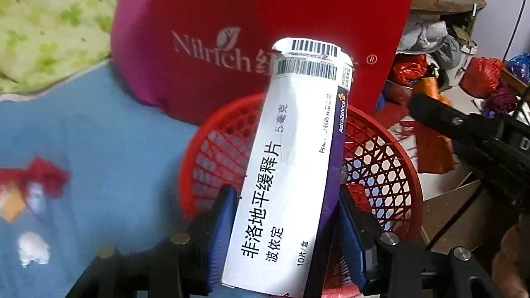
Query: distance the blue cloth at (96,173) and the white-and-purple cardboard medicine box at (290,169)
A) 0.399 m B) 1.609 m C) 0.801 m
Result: A
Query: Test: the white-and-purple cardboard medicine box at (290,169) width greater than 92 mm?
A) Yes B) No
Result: B
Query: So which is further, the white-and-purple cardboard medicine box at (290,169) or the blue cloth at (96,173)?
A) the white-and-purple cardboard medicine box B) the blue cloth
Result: B
